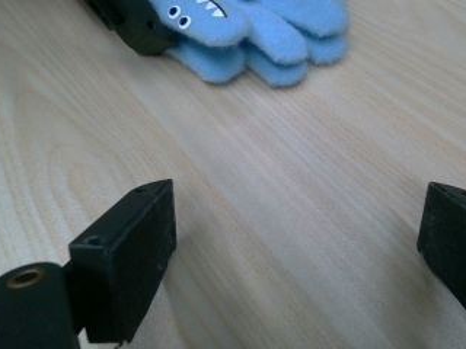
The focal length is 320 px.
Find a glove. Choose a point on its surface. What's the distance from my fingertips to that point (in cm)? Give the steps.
Where the fingertips would meet: at (291, 192), depth ≈ 11.2 cm
Glove: at (262, 35), depth ≈ 12.8 cm
Ahead = object depth - fingertip depth = 12.8 - 11.2 = 1.6 cm
Right of the fingertips ≈ -1.0 cm
Down from the fingertips ≈ -6.3 cm
Total distance = √(ahead² + right² + down²) = √(1.6² + (-1.0)² + (-6.3)²) = 6.6 cm
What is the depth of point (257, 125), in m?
0.126
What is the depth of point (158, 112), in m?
0.129
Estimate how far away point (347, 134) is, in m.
0.123
